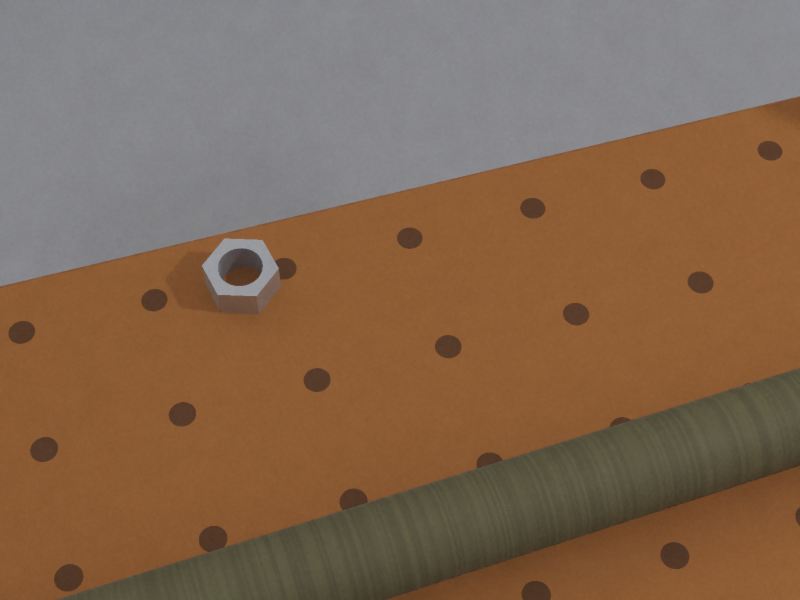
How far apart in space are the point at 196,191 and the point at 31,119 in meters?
0.20

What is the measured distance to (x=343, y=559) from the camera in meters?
0.38

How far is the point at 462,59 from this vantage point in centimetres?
165.3

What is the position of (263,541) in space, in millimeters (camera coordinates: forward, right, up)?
(388, -34, -61)

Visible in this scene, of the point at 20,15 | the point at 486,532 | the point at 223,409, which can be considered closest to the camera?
the point at 486,532

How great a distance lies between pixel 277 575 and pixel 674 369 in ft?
0.43

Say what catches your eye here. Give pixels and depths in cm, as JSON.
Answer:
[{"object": "nut", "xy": [238, 258], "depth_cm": 45.4}]

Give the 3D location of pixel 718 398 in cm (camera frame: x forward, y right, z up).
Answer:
(41.0, 8.4, -2.6)

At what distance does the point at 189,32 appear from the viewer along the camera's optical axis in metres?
1.67

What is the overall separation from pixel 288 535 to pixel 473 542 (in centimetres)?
4.7

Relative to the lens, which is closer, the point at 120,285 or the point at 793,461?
the point at 793,461

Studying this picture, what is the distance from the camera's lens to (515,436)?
42.9cm

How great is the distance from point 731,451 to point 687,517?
1.03 inches

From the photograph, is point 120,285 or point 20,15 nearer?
point 120,285

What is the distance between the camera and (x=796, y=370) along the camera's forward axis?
1.370 feet

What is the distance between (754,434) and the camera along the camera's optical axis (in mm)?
403

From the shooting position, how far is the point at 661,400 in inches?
17.13

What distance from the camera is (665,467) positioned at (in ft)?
1.31
